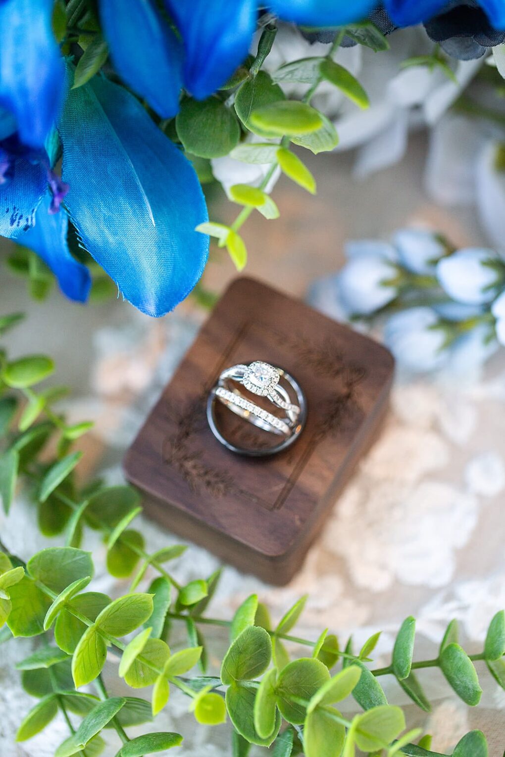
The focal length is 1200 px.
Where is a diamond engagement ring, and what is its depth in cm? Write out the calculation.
Pixel: (255, 411)
Edge pixels: (217, 383), (303, 423)
Size in the image = sqrt((303 - 217)^2 + (423 - 383)^2) = 95 px
True size: about 2.2 cm
Depth = focal length * true size / size in the image = 1200 * 2.2 / 95 = 27.8 cm
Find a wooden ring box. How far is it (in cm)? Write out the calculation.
Pixel: (274, 484)
Edge pixels: (204, 545), (322, 316)
Size in the image = sqrt((322 - 204)^2 + (545 - 316)^2) = 258 px
True size: about 6.2 cm
Depth = focal length * true size / size in the image = 1200 * 6.2 / 258 = 28.8 cm
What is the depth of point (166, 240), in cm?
23.9
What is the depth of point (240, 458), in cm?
28.2
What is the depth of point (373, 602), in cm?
30.0
